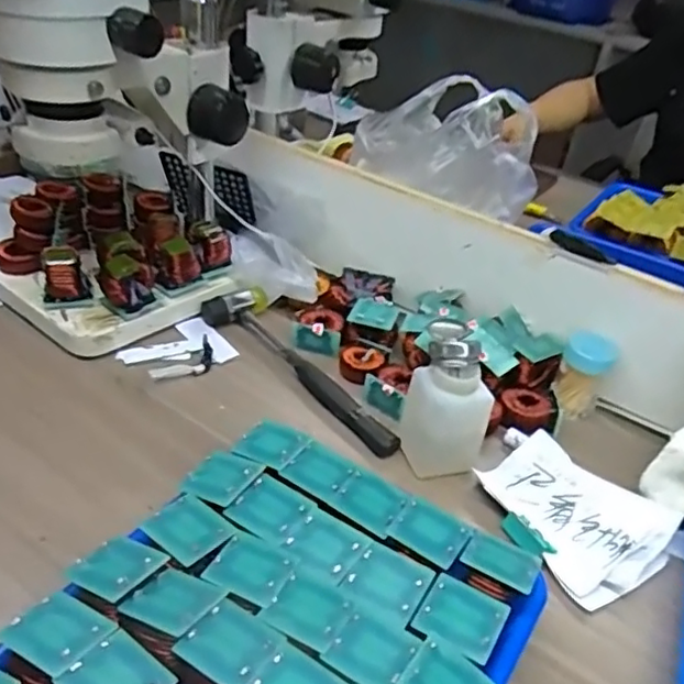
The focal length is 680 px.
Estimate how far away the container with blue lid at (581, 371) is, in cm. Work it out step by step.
Edge pixels: (603, 335), (560, 422)
Physical size across the line of sight ≈ 9.1 cm
Size in the image = √((603 - 560)² + (422 - 335)²) = 97 px
Distance from the camera = focal length × physical size / size in the image = 680 × 9.1 / 97 = 63.8 cm
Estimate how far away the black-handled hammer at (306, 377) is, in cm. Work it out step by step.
Edge pixels: (212, 298), (399, 446)
Physical size across the line of sight ≈ 22.9 cm
Size in the image = √((399 - 212)² + (446 - 298)²) = 238 px
Distance from the camera = focal length × physical size / size in the image = 680 × 22.9 / 238 = 65.4 cm
